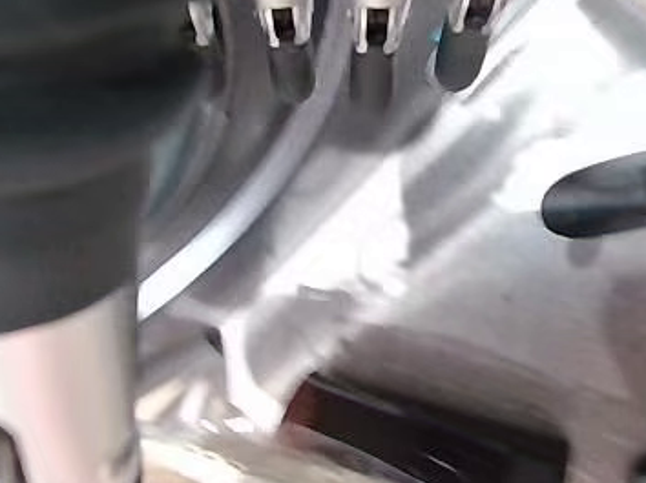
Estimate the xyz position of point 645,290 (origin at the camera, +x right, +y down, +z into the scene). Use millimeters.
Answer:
(296, 45, 548)

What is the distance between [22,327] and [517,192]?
1.862ft

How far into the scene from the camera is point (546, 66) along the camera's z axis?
56.7cm

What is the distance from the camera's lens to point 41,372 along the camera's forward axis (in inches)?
2.99

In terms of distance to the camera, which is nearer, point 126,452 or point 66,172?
point 66,172

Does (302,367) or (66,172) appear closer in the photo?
(66,172)

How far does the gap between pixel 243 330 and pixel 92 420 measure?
0.657 metres

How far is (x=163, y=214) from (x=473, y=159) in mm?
324

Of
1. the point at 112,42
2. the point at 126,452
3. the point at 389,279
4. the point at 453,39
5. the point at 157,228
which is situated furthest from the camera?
the point at 389,279

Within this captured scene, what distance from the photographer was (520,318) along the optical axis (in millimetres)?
593

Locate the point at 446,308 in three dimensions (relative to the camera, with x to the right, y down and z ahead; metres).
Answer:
(0.131, 0.072, 0.622)

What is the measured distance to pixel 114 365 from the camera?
0.084 meters

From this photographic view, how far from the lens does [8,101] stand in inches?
2.04

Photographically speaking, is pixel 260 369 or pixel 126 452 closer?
pixel 126 452

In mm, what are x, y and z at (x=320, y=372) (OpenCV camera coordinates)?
(-4, 158, 693)

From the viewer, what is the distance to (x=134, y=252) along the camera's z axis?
0.079 meters

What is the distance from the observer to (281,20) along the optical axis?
16.5 cm

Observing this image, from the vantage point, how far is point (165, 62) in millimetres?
64

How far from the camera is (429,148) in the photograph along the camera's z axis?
2.011 feet

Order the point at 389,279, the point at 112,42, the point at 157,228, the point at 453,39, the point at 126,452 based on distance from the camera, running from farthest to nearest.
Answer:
the point at 389,279 → the point at 157,228 → the point at 453,39 → the point at 126,452 → the point at 112,42

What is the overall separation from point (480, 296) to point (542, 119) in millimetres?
186

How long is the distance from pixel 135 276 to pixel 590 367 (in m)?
0.577

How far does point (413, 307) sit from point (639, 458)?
25.1cm
